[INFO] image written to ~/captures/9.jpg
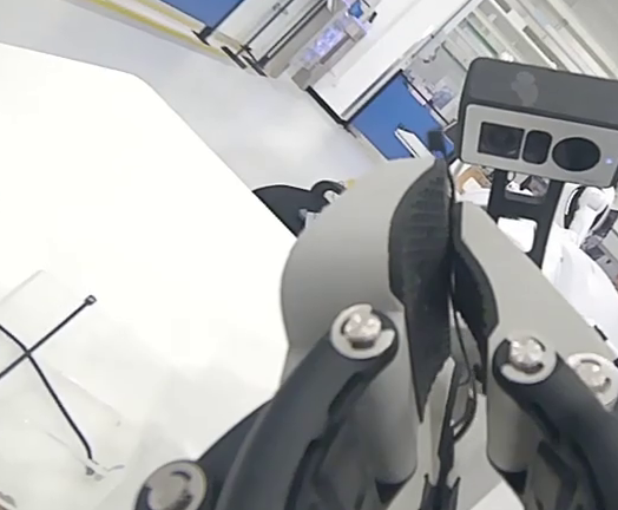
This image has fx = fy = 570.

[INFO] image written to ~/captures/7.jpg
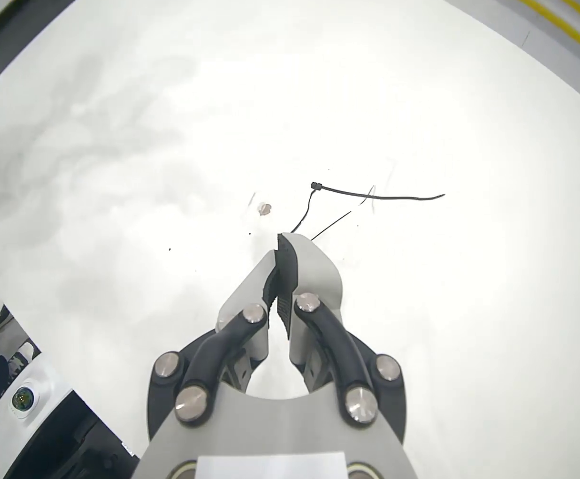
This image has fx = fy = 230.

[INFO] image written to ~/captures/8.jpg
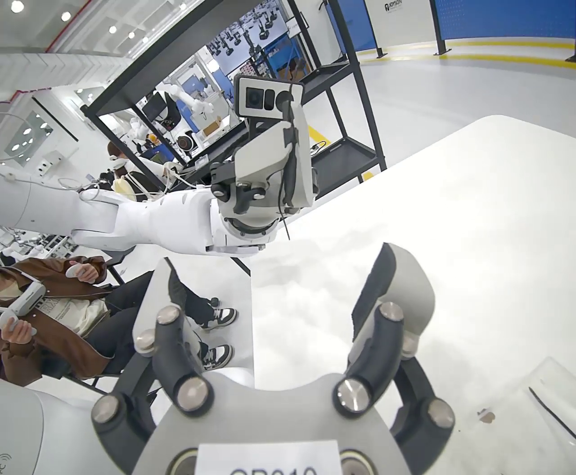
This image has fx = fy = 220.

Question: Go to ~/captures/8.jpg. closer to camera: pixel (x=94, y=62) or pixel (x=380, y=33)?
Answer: pixel (x=380, y=33)

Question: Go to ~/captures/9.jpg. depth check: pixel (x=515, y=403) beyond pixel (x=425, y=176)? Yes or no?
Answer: No

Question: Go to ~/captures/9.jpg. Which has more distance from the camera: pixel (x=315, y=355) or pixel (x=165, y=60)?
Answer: Pixel (x=165, y=60) is more distant.

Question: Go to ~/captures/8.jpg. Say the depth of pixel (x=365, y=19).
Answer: 256.4 centimetres.

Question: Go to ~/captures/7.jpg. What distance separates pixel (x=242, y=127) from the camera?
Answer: It's 23.4 centimetres away.

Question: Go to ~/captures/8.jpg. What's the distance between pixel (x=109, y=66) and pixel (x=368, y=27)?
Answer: That's roughly 467.9 centimetres.

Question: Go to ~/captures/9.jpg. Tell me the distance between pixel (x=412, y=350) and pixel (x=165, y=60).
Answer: Just about 364.2 centimetres.

